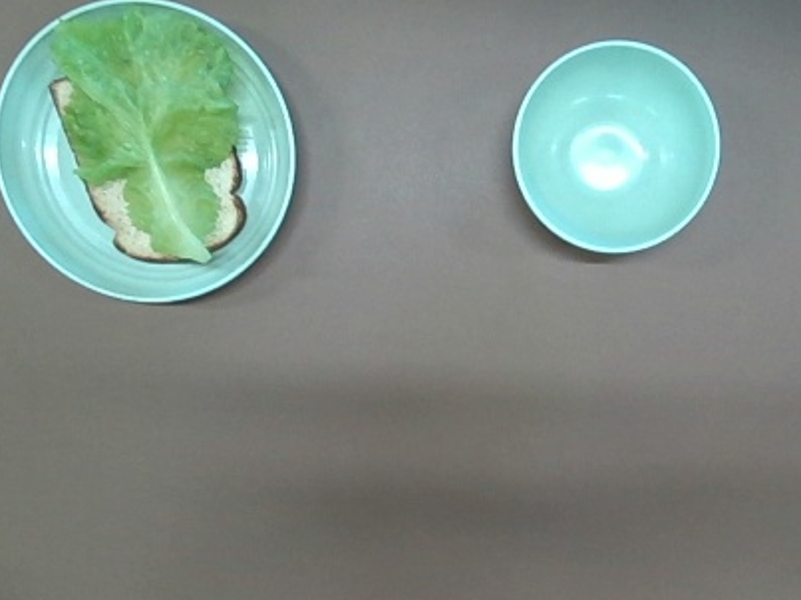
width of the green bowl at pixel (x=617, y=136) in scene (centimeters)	13
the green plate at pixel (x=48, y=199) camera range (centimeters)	52
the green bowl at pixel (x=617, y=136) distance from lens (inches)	21
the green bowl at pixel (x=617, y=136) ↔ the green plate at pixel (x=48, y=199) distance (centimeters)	39
